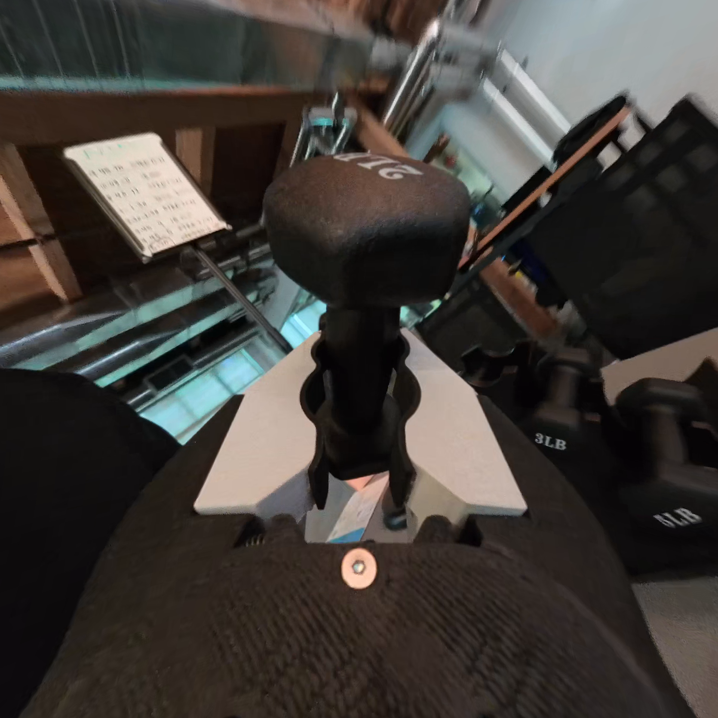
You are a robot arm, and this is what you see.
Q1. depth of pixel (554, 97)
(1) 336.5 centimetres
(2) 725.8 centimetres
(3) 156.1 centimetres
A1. (1)

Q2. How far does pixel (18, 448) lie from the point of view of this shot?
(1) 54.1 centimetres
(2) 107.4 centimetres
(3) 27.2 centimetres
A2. (3)

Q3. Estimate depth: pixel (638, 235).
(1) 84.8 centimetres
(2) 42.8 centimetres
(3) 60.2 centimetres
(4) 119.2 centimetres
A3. (1)

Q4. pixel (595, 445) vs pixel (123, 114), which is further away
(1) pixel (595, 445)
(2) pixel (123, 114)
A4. (2)

